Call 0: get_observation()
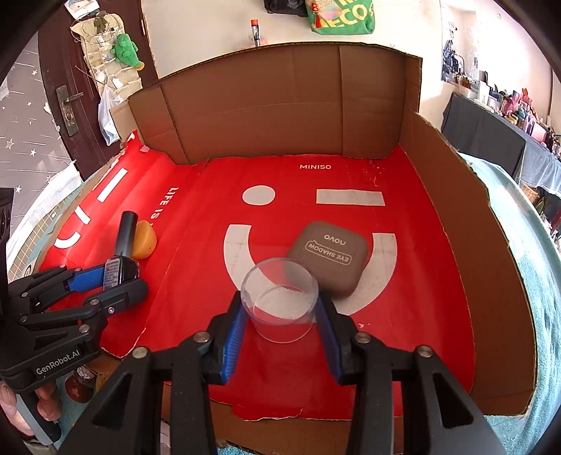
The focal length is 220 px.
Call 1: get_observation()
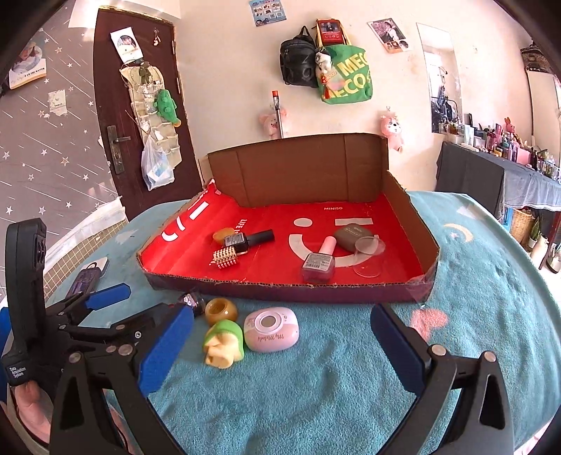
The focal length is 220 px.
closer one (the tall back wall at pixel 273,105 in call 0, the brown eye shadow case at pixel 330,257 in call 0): the brown eye shadow case
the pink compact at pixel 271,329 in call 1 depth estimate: 17.6cm
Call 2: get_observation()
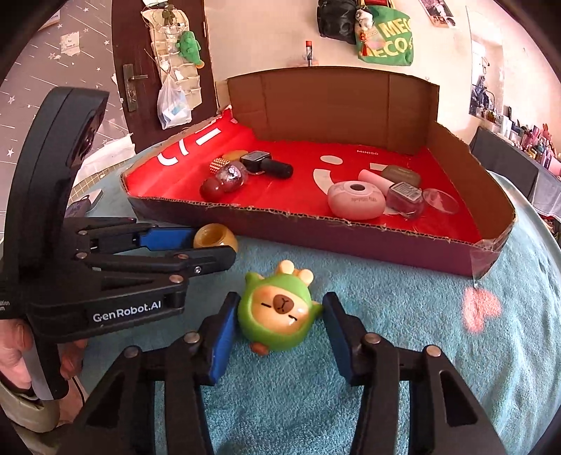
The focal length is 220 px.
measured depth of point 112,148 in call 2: 60.1cm
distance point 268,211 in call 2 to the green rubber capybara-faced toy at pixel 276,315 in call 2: 6.5cm
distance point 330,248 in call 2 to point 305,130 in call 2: 26.7cm
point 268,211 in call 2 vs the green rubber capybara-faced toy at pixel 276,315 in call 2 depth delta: 3.8cm
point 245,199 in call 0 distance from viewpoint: 20.1cm
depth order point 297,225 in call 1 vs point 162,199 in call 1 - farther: point 162,199 in call 1
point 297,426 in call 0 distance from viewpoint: 7.2cm
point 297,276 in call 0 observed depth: 12.1cm
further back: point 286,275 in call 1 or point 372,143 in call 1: point 372,143 in call 1
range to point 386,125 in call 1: 106.5cm
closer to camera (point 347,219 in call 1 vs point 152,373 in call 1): point 152,373 in call 1
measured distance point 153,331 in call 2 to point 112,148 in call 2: 88.0cm
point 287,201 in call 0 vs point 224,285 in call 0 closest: point 224,285 in call 0
